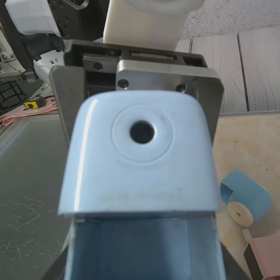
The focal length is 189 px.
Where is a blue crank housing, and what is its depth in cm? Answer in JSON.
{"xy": [245, 201], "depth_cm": 33.9}
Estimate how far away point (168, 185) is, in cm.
6.3
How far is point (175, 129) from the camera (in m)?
0.074
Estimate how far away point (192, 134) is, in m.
0.073
